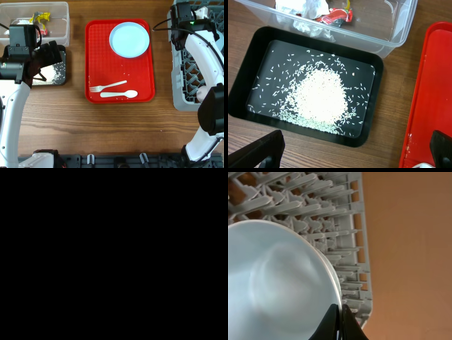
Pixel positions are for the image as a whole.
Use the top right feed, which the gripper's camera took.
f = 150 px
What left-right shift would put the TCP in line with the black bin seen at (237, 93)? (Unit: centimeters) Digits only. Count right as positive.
-24.2
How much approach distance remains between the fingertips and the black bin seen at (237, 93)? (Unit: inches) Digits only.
7.5
